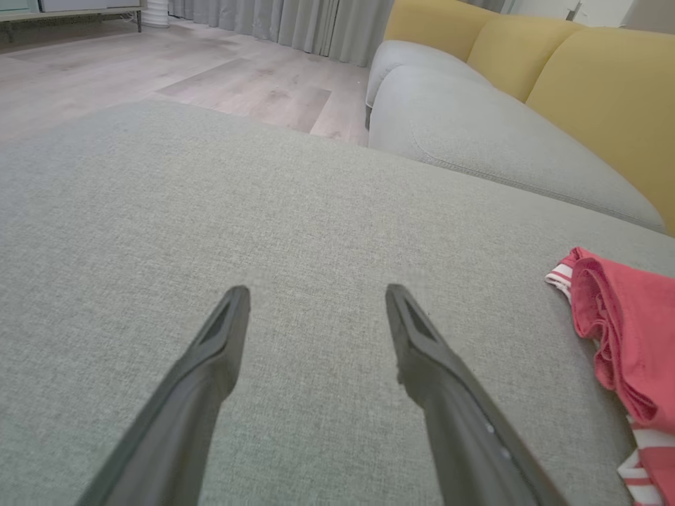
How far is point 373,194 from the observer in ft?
1.076

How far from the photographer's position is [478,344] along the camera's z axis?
21.3 centimetres

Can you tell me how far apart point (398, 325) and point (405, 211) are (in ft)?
0.768

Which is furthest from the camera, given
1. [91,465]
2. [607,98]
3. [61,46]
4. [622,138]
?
[61,46]

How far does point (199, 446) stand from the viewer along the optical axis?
6.3 centimetres

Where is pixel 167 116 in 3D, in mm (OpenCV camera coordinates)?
(-202, -163, 399)

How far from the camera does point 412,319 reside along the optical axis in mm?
91

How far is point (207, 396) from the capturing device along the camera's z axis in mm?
70

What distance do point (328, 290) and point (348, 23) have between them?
12.281ft

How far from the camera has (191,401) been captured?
65 millimetres

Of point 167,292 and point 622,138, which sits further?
point 622,138

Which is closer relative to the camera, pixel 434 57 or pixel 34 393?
pixel 34 393

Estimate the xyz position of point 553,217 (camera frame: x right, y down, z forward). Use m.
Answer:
(0.238, -0.039, 0.391)

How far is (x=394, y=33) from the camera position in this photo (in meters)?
2.544

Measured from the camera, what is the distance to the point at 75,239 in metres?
0.203

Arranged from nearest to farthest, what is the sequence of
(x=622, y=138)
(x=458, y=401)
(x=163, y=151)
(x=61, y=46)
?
(x=458, y=401) < (x=163, y=151) < (x=622, y=138) < (x=61, y=46)

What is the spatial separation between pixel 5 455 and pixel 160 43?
286.1cm

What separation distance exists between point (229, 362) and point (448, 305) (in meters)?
0.182

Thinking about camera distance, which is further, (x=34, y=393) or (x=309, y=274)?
(x=309, y=274)

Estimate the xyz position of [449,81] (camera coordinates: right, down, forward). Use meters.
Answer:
(0.377, -0.582, 1.200)

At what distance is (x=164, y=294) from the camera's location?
18.8 centimetres

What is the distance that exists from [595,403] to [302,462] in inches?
6.94

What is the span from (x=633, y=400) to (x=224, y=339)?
8.32 inches
